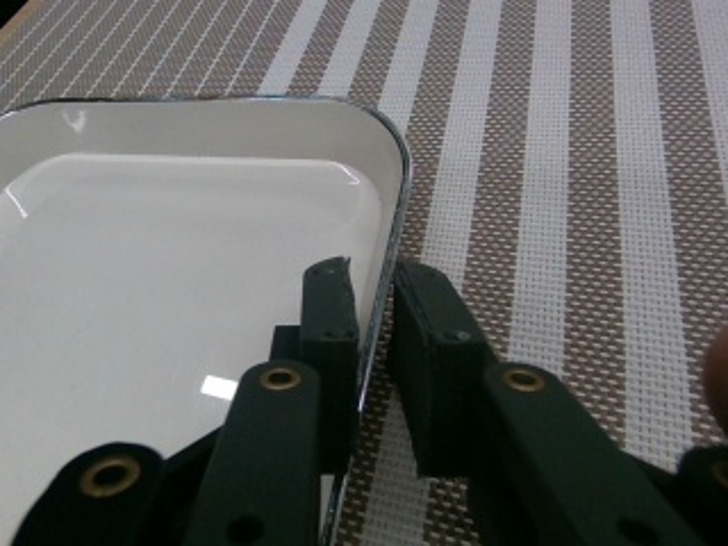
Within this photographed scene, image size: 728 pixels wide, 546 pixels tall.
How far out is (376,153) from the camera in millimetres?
133

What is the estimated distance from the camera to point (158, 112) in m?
0.151

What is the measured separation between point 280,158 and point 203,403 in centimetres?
7.8

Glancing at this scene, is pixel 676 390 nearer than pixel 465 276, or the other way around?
pixel 676 390

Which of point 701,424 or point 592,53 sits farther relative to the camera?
point 592,53

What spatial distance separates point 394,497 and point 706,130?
0.398ft

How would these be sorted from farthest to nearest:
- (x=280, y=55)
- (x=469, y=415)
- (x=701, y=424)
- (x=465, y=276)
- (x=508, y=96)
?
(x=280, y=55) > (x=508, y=96) > (x=465, y=276) > (x=701, y=424) > (x=469, y=415)

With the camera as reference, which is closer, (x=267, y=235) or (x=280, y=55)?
(x=267, y=235)

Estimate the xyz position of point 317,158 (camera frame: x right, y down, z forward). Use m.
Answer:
(-0.014, -0.035, 0.148)

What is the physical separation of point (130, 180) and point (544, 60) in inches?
5.45

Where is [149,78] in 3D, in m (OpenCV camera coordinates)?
(-0.085, -0.077, 0.189)

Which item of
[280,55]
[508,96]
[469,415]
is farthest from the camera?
[280,55]

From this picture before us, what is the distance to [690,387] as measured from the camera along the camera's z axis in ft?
0.330

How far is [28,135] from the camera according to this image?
6.31 inches

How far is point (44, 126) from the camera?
0.160 m

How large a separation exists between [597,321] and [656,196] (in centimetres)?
3.9

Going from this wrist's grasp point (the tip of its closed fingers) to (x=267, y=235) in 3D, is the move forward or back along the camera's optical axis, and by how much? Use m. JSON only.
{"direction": "forward", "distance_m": 0.024}

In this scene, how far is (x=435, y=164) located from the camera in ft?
0.465

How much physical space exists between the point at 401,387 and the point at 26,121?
6.16 inches

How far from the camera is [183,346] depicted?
4.79 inches

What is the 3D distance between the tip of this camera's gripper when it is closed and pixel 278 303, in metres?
0.026

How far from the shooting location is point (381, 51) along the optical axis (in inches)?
6.87

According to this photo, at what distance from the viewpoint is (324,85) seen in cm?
16.9

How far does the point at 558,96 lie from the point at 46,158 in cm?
17.0

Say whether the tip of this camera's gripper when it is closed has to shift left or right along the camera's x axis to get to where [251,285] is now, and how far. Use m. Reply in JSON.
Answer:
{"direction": "left", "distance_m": 0.031}

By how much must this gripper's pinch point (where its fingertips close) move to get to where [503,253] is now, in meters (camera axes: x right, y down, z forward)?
(0.033, -0.013, 0.010)

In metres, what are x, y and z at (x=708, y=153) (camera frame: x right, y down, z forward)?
(0.087, -0.030, 0.130)
